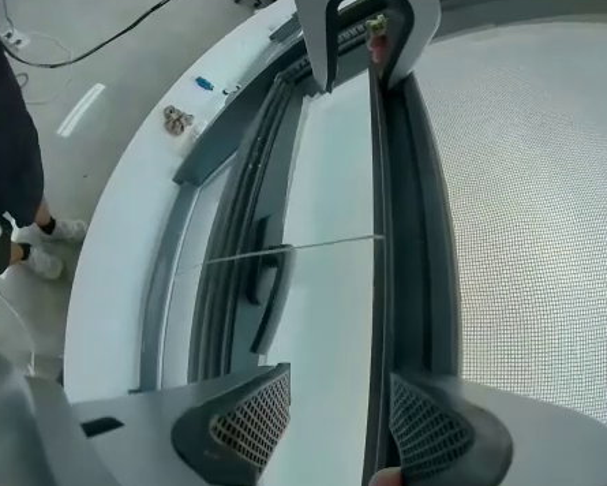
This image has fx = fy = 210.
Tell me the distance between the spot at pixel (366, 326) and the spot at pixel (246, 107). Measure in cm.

58.7

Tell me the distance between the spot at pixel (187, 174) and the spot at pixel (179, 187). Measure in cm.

10.8

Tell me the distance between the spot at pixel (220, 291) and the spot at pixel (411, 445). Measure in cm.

23.8

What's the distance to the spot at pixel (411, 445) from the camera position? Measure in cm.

5.9

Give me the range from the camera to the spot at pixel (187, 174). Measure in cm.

80.5

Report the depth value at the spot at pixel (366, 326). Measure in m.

0.175

